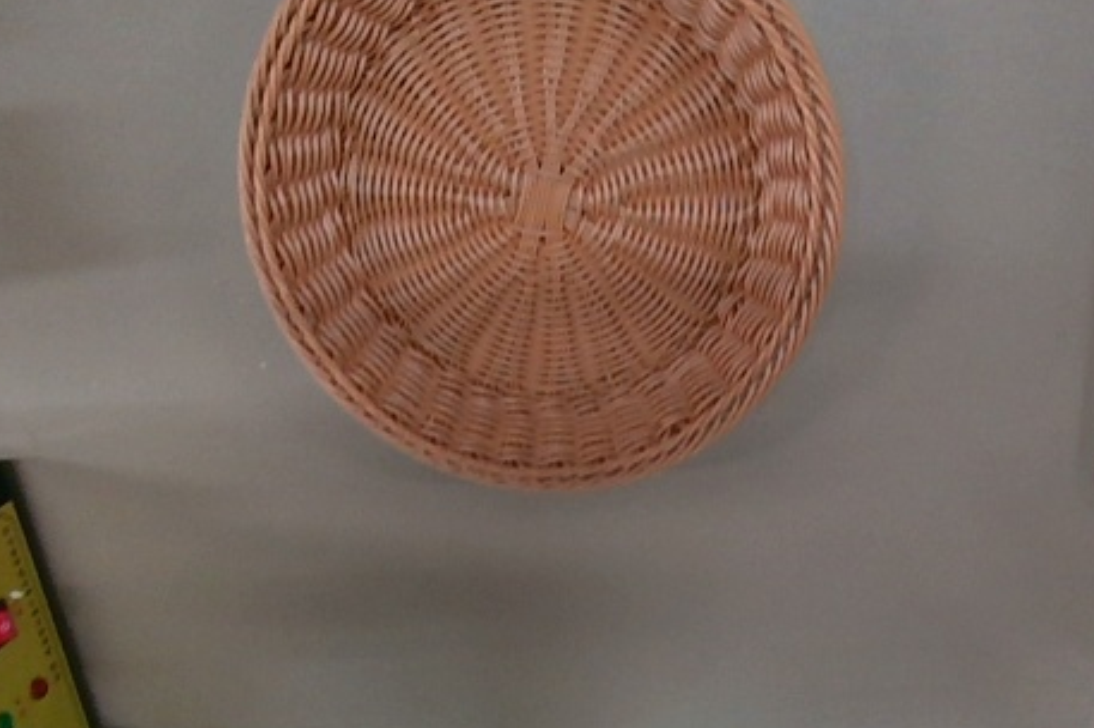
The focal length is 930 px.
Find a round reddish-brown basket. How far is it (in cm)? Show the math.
Position in the image: (542, 137)
Edges: (242, 192), (841, 192)
Span in pixels = 841 - 242 = 599 px
True span ≈ 28.6 cm
Depth = focal length * true span / span in pixels = 930 * 28.6 / 599 = 44.4 cm
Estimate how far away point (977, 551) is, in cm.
57.5
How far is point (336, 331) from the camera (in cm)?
49.1
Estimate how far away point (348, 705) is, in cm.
63.5
